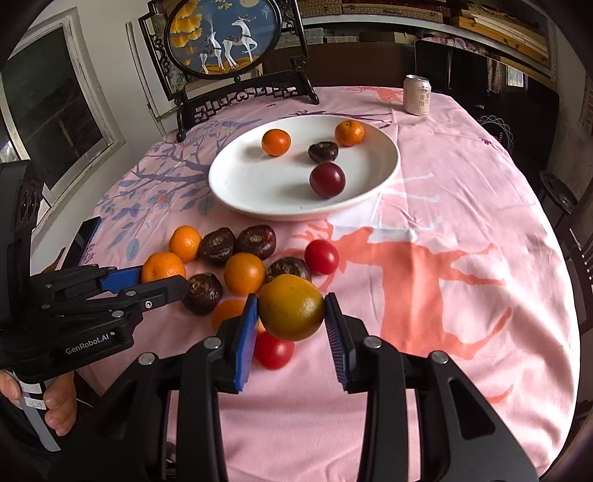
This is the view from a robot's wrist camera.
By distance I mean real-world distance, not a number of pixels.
Prompt: What is the direct line distance between the spot at pixel (169, 114) and the spot at pixel (250, 413)?
Response: Somewhere around 67.9 in.

Prompt: From where this photo was taken, how far away is the spot at pixel (456, 233)?
Response: The depth is 7.7 in.

Prompt: From where this photo was taken, how far away is the spot at pixel (312, 71)?
Response: 38.3 in or so.

Prompt: From where the camera stands, is the spot at pixel (250, 413) or the spot at pixel (169, 114) closer?
Response: The spot at pixel (250, 413) is closest.

Prompt: Quick sanity check: the spot at pixel (329, 408) more than 10 in out from the camera? (yes/no)
Response: No.

Prompt: Does the spot at pixel (258, 343) fall at a range of less than 2.5 in from the camera? (yes/no)
Response: No.

